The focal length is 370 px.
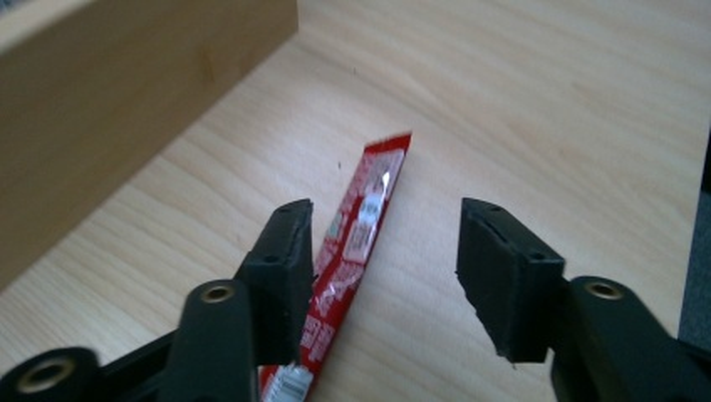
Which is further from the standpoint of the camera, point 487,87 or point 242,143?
point 487,87

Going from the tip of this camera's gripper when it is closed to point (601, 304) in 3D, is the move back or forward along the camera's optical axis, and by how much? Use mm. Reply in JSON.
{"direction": "back", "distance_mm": 51}

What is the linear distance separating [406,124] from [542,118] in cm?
8.0

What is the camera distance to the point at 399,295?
0.154 meters

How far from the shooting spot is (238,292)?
6.6cm

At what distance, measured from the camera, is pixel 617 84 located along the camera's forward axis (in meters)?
0.224

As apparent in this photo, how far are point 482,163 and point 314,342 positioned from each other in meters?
0.122

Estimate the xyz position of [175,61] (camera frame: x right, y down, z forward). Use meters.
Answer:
(-0.077, -0.060, 0.155)

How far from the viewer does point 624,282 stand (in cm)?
16.5

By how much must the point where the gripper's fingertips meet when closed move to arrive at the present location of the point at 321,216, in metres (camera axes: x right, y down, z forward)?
(-0.024, 0.001, 0.055)

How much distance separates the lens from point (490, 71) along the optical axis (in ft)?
0.722

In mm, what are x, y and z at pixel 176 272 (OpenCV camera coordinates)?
(-74, 30, 150)

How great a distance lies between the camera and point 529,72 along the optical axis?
0.729ft

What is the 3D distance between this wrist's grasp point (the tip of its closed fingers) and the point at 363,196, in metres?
0.048

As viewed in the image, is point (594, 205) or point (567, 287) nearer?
point (567, 287)

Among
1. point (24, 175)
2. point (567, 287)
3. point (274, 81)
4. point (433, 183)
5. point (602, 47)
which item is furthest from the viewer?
point (602, 47)

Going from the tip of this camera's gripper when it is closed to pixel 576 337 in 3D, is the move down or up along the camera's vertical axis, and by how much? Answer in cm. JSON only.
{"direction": "down", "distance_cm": 1.7}

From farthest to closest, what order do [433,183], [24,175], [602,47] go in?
1. [602,47]
2. [433,183]
3. [24,175]

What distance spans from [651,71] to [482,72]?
4.51 inches

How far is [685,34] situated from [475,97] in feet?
0.575

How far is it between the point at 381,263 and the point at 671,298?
0.434ft

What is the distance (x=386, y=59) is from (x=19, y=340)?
21.4 cm

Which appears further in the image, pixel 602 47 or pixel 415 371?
pixel 602 47

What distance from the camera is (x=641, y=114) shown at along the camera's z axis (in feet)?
0.702

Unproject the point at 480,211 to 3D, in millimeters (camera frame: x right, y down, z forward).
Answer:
(31, 3, 90)

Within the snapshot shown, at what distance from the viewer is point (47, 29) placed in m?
0.109

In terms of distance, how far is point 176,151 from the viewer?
176 mm
